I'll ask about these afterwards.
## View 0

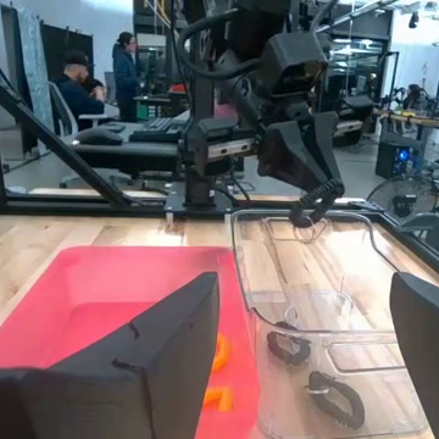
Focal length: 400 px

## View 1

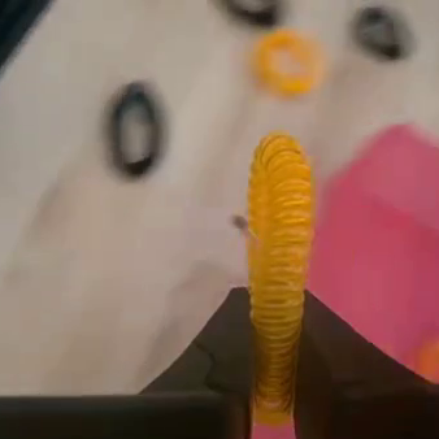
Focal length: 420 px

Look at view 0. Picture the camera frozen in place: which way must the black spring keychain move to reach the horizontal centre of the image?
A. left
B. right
A
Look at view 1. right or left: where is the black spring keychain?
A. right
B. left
B
